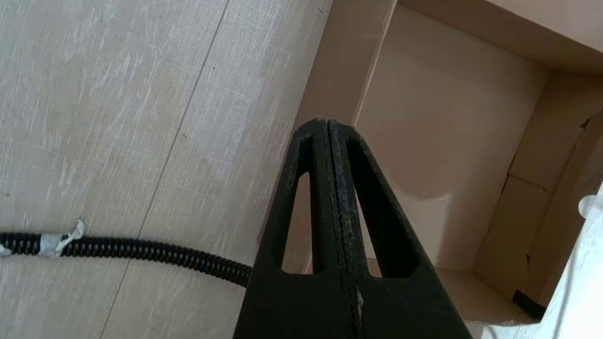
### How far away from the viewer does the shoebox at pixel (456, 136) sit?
58.4 centimeters

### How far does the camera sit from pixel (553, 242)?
55.8 centimeters

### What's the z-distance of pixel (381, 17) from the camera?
38.7 centimeters

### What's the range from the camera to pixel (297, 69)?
49.4 centimeters

